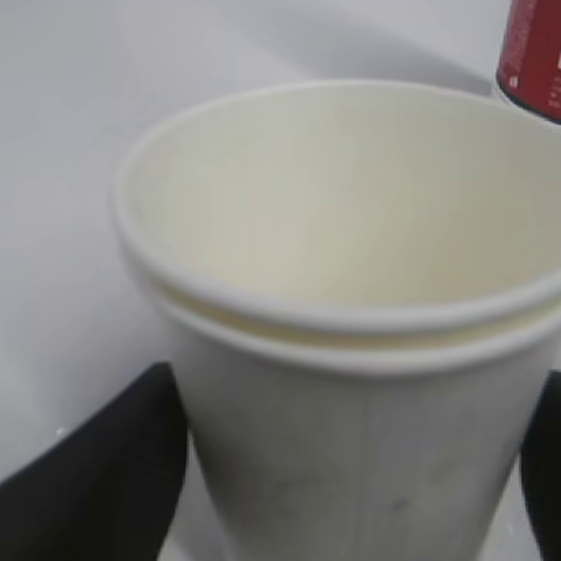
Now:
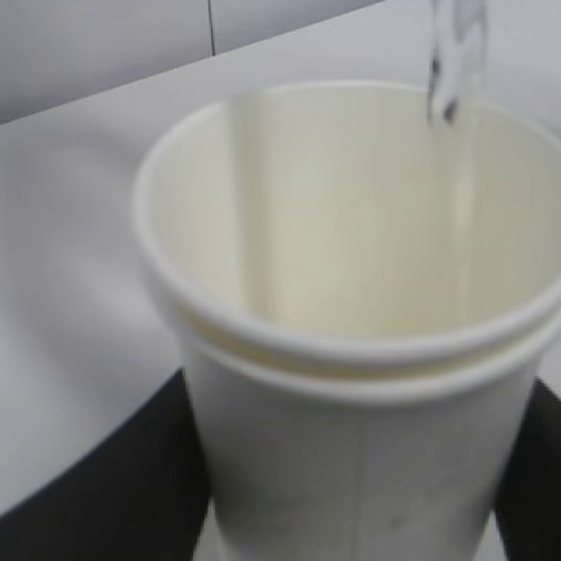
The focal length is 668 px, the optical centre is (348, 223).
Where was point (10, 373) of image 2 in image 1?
[91, 205]
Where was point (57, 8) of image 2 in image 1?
out of view
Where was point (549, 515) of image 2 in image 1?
on the gripper
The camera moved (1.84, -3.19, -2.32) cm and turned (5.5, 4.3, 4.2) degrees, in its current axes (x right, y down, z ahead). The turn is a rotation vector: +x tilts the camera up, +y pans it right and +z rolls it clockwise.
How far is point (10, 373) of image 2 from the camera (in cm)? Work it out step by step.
In image 1: (91, 205)
Lens distortion: small
Corrected for the turn = (91, 205) rotated by (-5.5, -4.3, -4.2) degrees = (32, 291)
Disparity in y = 291 - 373 = -82 px
Pixels from centre = 291 - 223 = 68 px
Depth = (focal length × move down - pixels from centre × move ahead) / disparity = (668 × (-3.19) - 68 × (-2.32)) / (-82) = (-2130.92 - (-157.76)) / (-82) = -1973.16 / (-82) = 24.1 cm
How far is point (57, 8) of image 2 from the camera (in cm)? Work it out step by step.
In image 1: out of view, so can't triangulate
Depth by eye ≈ 43.2 cm
